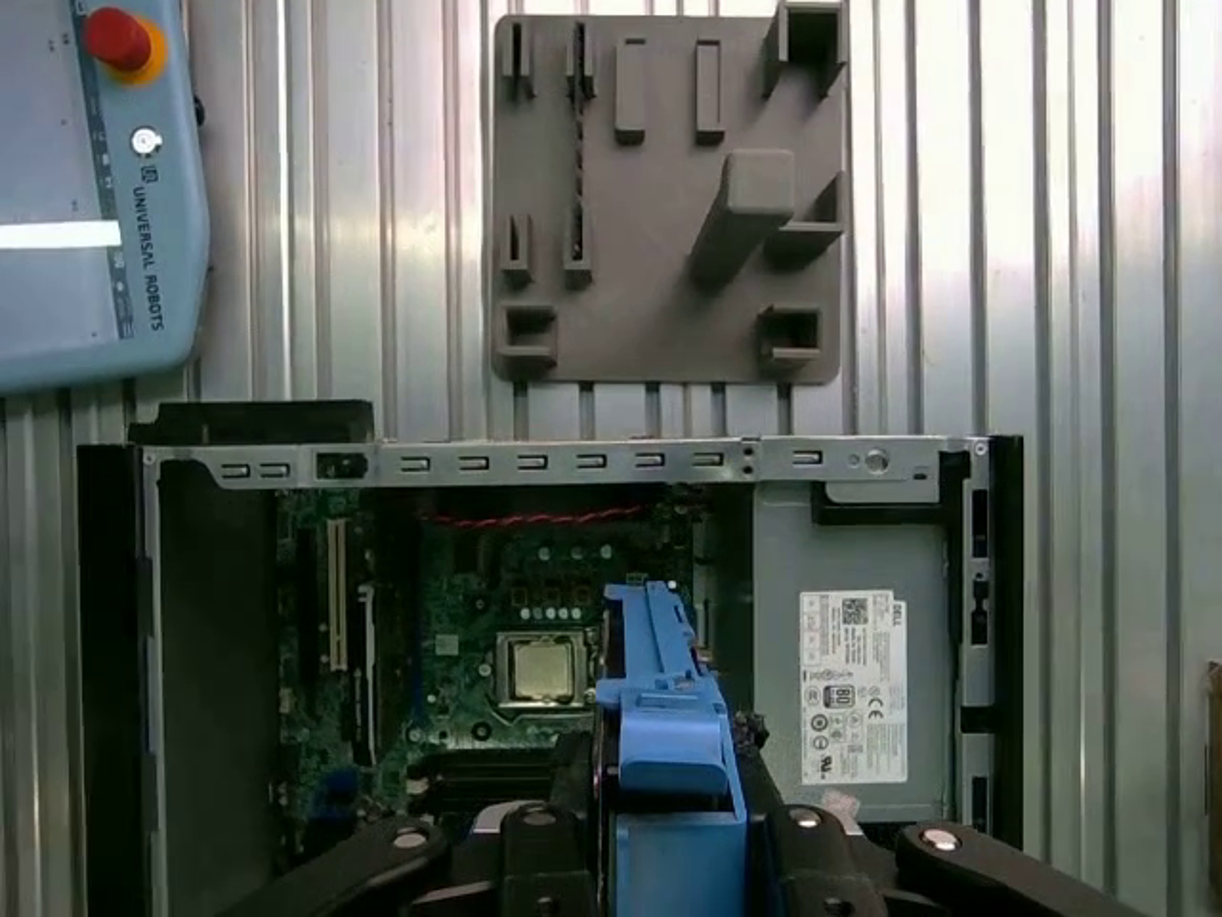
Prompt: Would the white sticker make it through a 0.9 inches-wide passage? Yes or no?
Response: No

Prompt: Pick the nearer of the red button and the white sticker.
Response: The white sticker

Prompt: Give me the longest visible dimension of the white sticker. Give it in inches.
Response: 3.1 inches

